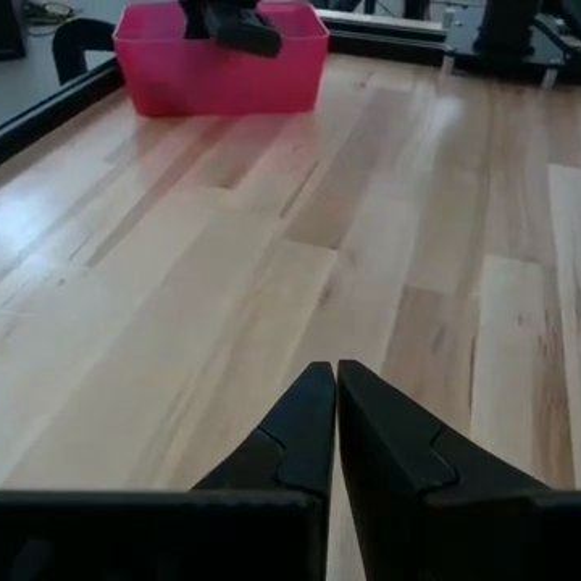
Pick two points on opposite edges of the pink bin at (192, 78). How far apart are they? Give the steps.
True size ≈ 17.7 cm
Edges: (118, 58), (325, 58)
Size in the image = 325 - 118 = 207 px
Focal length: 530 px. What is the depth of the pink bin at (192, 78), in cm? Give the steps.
Depth = focal length * true size / size in the image = 530 * 17.7 / 207 = 45.3 cm
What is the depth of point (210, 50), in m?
0.44
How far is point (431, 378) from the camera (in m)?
0.26
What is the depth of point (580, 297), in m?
0.30
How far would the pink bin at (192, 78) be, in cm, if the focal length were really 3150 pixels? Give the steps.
Depth = focal length * true size / size in the image = 3150 * 17.7 / 207 = 269.3 cm
